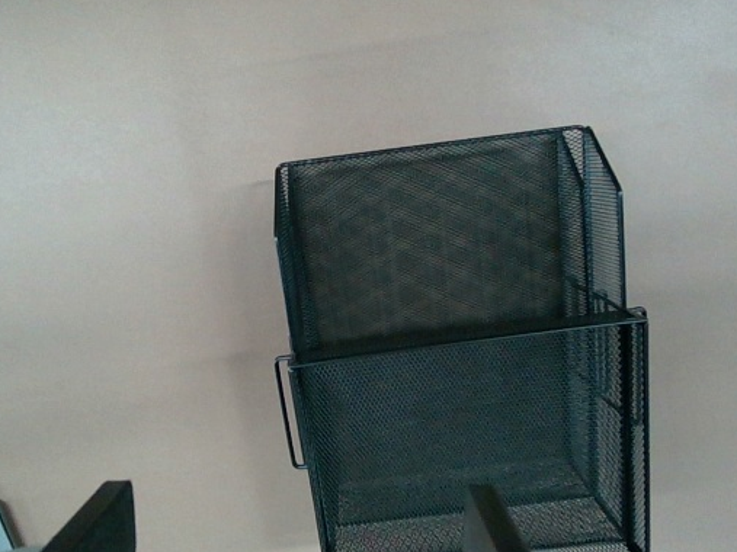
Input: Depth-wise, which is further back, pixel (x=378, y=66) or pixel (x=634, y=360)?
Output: Pixel (x=378, y=66).
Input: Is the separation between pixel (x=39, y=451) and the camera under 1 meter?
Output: Yes.
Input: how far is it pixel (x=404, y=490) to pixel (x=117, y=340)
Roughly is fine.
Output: 0.32 meters.
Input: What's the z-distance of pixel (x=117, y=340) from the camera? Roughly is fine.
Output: 0.53 meters.
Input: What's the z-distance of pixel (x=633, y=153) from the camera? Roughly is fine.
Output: 0.52 meters.
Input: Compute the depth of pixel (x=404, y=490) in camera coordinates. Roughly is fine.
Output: 0.56 meters.
